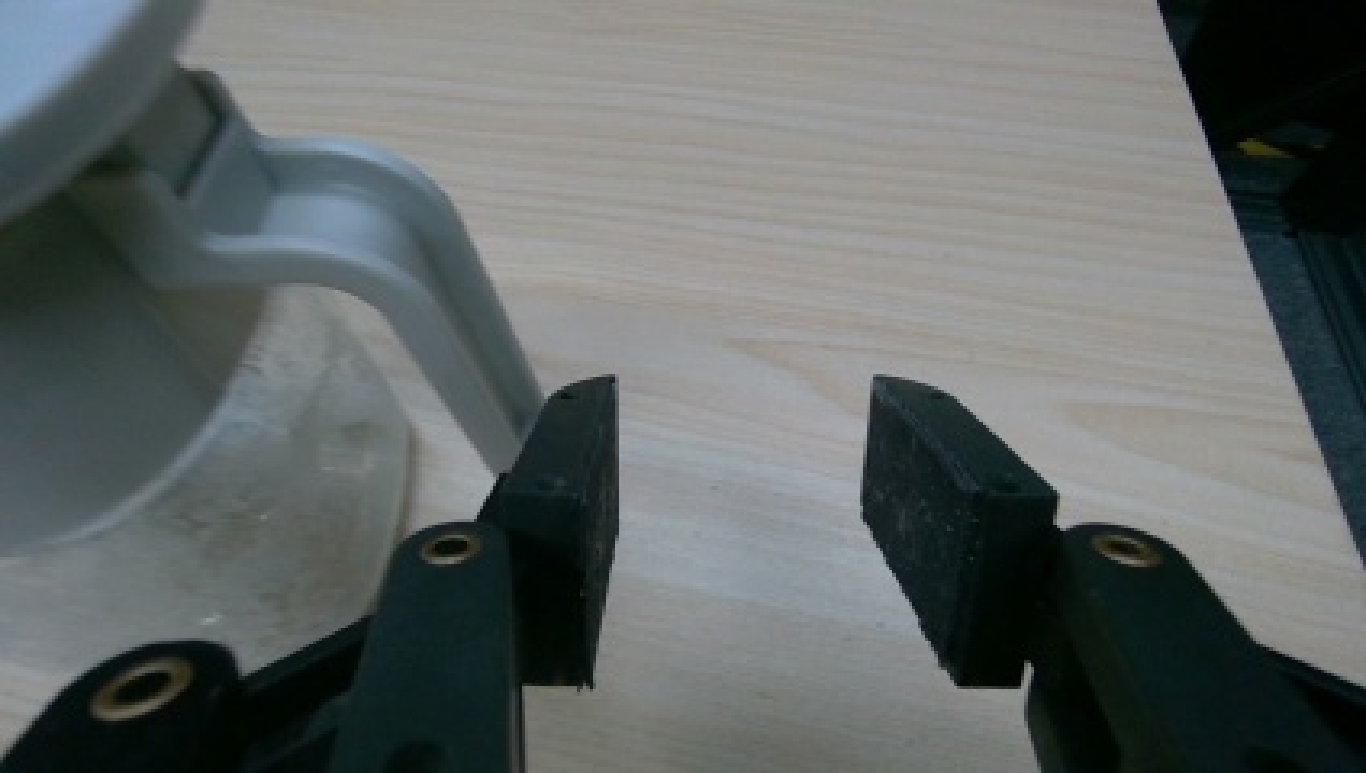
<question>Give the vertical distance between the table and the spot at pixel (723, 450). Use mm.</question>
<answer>Its height is 0 mm.</answer>
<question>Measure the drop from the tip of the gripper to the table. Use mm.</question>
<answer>The tips are 55 mm up.</answer>
